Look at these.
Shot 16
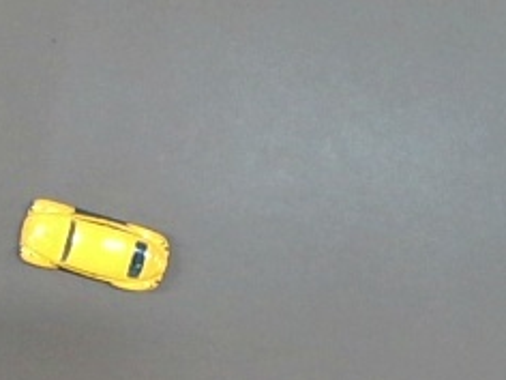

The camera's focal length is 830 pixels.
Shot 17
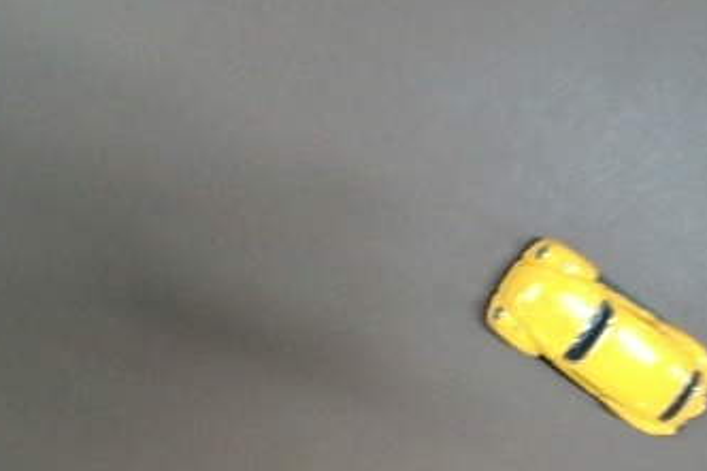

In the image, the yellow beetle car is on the right.
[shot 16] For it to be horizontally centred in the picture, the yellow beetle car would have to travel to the right.
